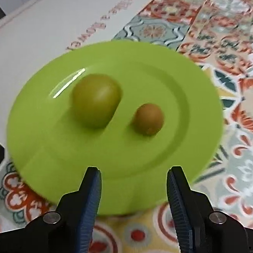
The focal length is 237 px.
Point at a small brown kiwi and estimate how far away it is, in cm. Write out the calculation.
Position in the image: (149, 118)
Edges: (141, 134), (156, 104)
Size in pixels = √((156 - 141)² + (134 - 104)²) = 34 px
Physical size ≈ 3.1 cm
Distance = focal length · physical size / size in pixels = 237 · 3.1 / 34 = 21.6 cm
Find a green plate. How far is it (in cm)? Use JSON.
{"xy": [62, 153], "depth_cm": 21.3}
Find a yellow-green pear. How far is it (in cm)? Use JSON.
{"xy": [96, 100], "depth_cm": 21.1}
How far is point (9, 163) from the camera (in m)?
0.213
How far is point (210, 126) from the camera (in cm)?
20.8
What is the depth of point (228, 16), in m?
0.388
